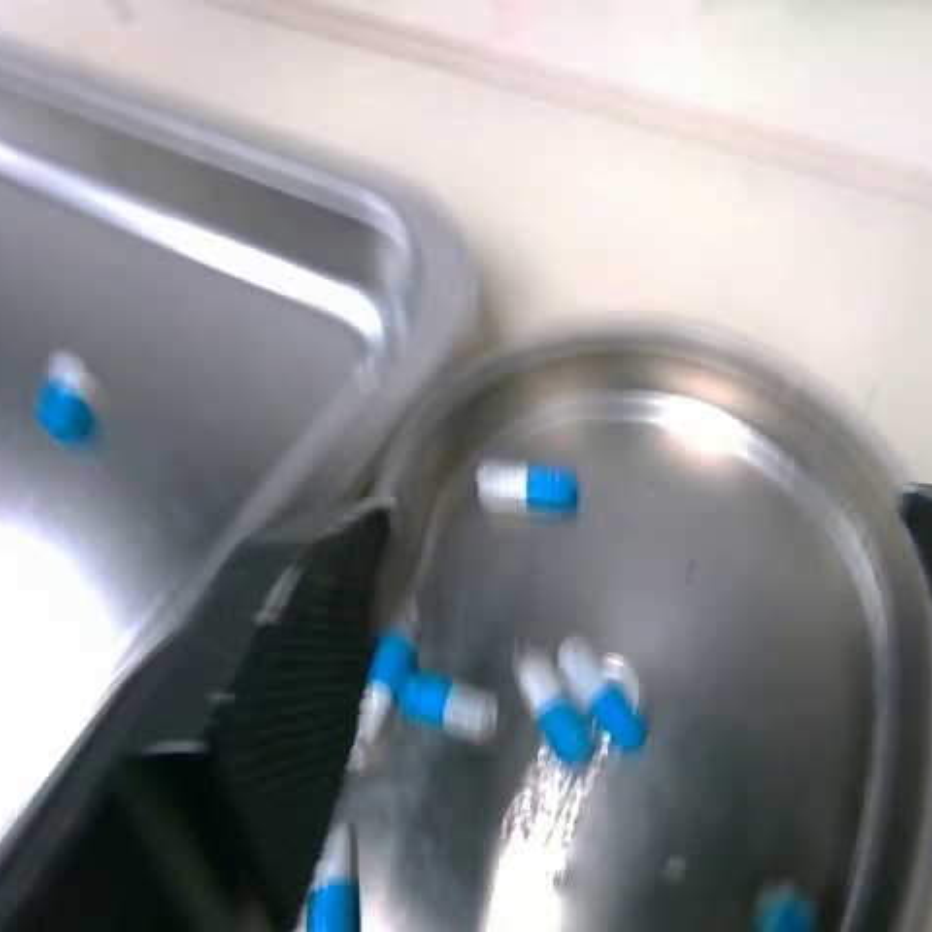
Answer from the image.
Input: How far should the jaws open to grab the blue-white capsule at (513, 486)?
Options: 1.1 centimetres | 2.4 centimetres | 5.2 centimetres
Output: 1.1 centimetres
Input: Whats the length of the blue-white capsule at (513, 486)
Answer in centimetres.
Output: 2.2 centimetres
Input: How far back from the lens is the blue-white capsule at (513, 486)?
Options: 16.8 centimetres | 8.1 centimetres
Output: 16.8 centimetres
